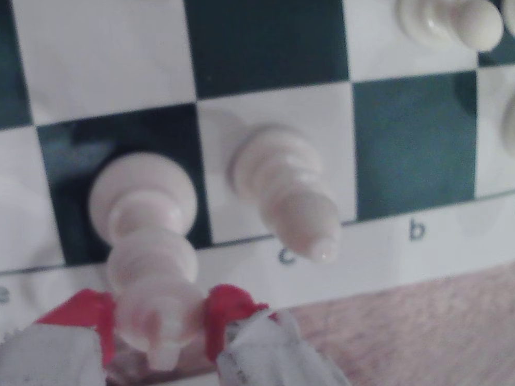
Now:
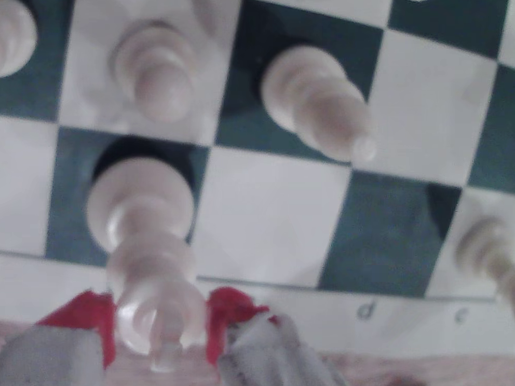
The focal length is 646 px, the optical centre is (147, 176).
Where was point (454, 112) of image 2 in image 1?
[141, 22]
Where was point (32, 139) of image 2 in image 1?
out of view
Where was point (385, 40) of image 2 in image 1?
out of view
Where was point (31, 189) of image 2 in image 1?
out of view
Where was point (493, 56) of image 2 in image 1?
out of view
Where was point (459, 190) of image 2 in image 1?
[196, 109]
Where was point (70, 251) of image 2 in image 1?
out of view
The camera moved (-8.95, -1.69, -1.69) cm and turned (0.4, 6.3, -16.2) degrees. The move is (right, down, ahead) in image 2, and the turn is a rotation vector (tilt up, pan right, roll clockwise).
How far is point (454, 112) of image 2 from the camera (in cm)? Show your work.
Same point in image 1: (141, 22)
Lens distortion: too large to triangulate
Depth by eye: about 15.4 cm
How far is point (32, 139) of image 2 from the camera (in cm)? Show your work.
Same point in image 1: out of view, so can't triangulate
Depth by eye: about 15.5 cm
